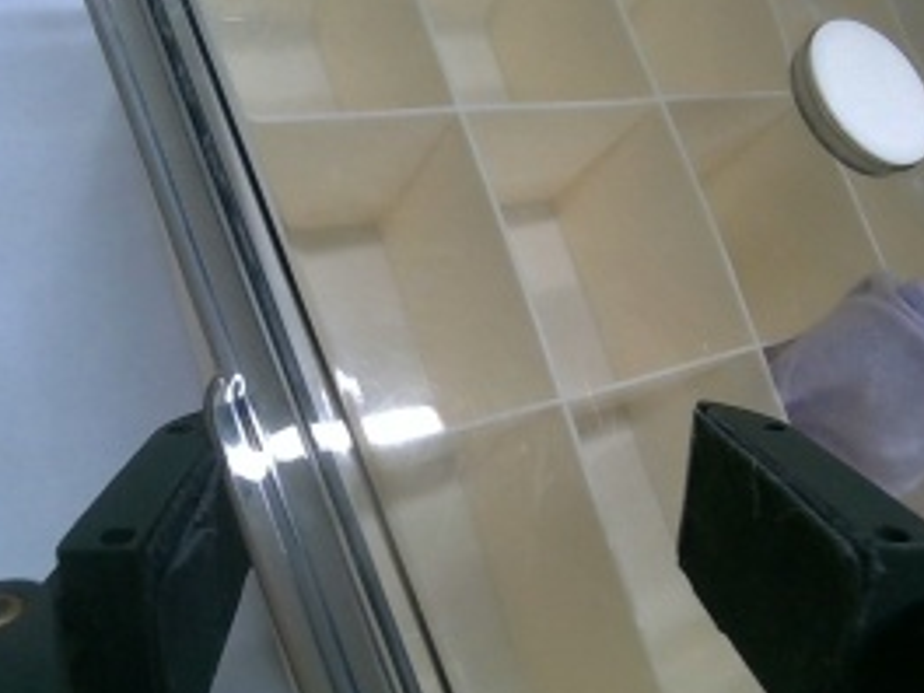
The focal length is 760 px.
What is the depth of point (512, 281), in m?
0.151
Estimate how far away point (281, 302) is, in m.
0.078
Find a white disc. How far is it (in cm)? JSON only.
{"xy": [866, 96], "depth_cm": 15.8}
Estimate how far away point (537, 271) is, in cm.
21.3
